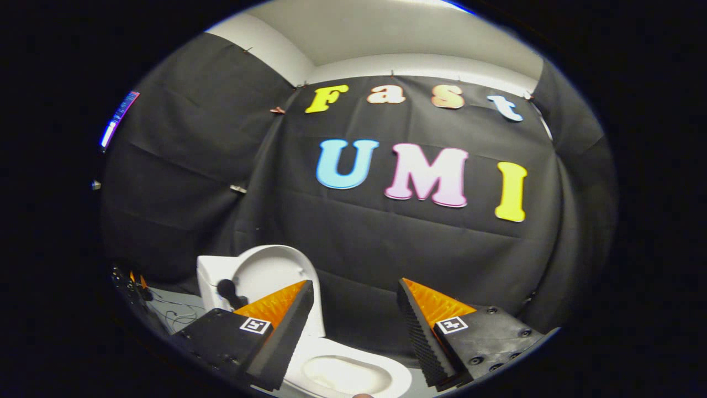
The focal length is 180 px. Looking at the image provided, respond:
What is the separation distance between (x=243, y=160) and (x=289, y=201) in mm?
528

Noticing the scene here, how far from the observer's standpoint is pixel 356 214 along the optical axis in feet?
2.692

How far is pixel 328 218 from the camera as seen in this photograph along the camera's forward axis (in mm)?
866

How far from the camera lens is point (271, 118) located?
3.892ft

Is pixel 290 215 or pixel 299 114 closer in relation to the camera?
pixel 290 215

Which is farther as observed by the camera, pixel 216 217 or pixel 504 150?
pixel 216 217

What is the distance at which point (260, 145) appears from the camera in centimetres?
114.7

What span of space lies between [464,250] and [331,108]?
1.298 m

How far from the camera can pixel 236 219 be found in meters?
1.047

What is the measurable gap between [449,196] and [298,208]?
0.757 metres

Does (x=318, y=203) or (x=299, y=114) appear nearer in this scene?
(x=318, y=203)

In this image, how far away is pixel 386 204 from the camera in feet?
2.584

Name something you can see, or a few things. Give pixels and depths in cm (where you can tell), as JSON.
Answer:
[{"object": "white tank", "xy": [209, 284]}, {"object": "black cloth wall", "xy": [386, 249], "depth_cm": 72.8}, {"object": "toilet lid", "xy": [270, 273]}]

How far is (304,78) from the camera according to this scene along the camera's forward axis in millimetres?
1451

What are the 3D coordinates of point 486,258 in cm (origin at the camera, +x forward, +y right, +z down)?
(57.1, 52.0, 24.2)

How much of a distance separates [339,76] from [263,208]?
5.067 ft

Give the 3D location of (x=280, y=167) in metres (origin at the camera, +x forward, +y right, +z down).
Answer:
(1.098, -0.510, -0.296)

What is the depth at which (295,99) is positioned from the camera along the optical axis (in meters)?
1.342
